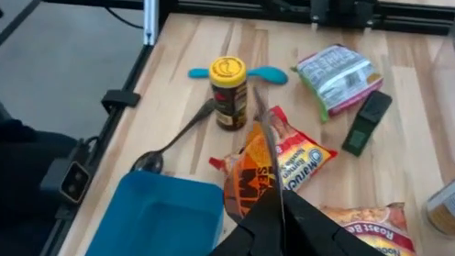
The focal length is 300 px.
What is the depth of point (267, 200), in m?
0.092
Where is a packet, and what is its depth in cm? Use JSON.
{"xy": [338, 72], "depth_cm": 48.1}
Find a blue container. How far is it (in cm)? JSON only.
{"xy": [162, 219], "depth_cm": 38.9}
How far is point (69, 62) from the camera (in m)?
1.756
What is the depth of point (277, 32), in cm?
60.5
